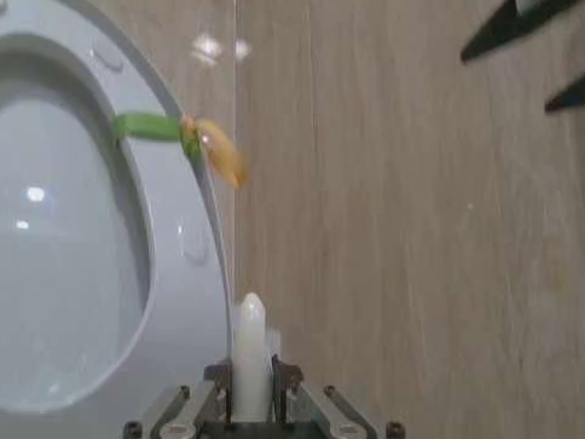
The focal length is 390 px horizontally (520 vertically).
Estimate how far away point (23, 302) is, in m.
0.38
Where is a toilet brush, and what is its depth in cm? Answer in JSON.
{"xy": [248, 344], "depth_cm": 19.1}
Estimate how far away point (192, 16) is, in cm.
97.6
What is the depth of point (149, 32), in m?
0.89
